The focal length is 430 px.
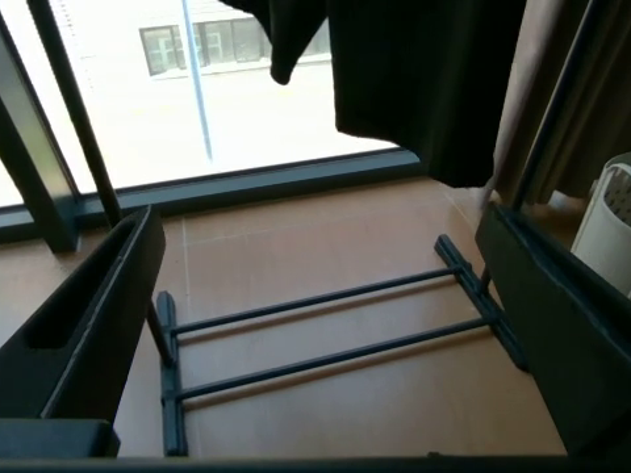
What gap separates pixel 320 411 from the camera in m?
0.83

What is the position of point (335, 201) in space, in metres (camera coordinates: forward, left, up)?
(1.406, -0.063, 0.113)

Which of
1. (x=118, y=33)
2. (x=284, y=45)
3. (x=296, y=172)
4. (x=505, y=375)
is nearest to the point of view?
(x=284, y=45)

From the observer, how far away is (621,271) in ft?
3.04

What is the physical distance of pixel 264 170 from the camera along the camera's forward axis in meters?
1.43

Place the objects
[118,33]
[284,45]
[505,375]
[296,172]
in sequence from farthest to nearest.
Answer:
[296,172] → [118,33] → [505,375] → [284,45]

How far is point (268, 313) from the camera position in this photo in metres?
1.01

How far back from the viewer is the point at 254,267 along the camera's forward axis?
1.14 m

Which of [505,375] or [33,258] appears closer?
[505,375]

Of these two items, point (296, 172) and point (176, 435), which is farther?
point (296, 172)

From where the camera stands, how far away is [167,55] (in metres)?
1.21

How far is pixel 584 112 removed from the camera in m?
1.17

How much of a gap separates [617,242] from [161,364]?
0.98 meters

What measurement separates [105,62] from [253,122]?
0.46 metres

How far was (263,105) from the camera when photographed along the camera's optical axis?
136.1 centimetres

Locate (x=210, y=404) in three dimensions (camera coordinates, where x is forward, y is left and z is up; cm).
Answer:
(83.8, 20.8, -33.2)

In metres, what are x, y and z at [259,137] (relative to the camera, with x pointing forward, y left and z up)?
(1.408, 0.187, 0.327)

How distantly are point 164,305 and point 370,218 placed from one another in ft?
2.15

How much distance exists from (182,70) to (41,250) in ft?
2.20

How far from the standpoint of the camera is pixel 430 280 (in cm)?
111.8

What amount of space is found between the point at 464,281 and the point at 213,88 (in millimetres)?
910

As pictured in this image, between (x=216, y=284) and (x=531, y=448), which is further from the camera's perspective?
(x=216, y=284)

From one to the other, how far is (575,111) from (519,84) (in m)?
0.19
